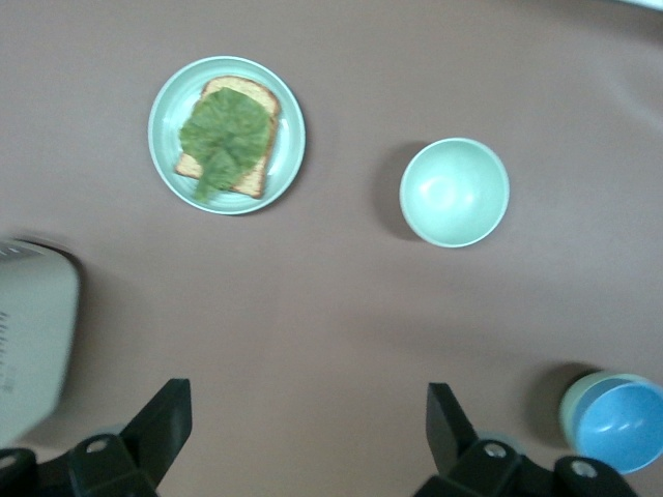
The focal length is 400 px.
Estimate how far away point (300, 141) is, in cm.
52.2
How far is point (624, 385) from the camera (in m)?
0.52
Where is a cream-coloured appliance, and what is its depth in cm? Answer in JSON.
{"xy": [31, 331], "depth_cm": 46.1}
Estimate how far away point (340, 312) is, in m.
0.57
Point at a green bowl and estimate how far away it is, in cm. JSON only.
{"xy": [570, 407], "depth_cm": 55.4}
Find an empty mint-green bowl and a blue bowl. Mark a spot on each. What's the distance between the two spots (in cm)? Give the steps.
Empty mint-green bowl: pixel (455, 193), depth ≈ 54.4 cm
Blue bowl: pixel (621, 422), depth ≈ 57.2 cm
Gap in the image plane ≈ 41.0 cm
Depth gap = 57.2 − 54.4 = 2.8 cm
Straight-line distance = √(gap in the image plane² + depth gap²) = √(41.0² + 2.8²) = 41.1 cm
